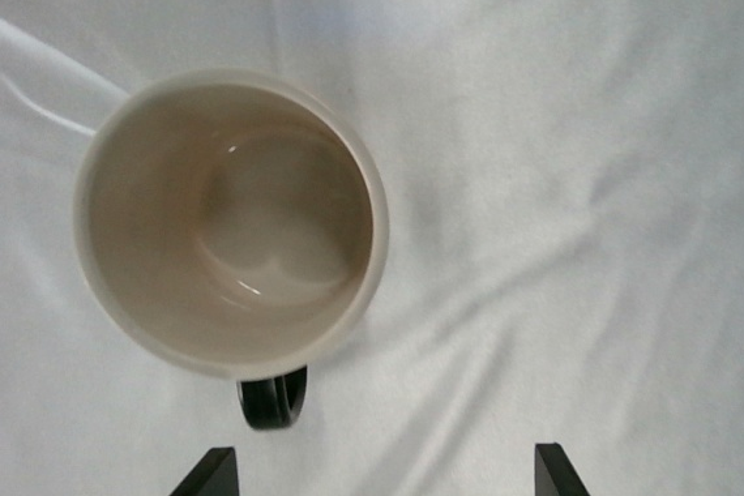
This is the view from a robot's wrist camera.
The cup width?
12.4 centimetres
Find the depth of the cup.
22.0 centimetres
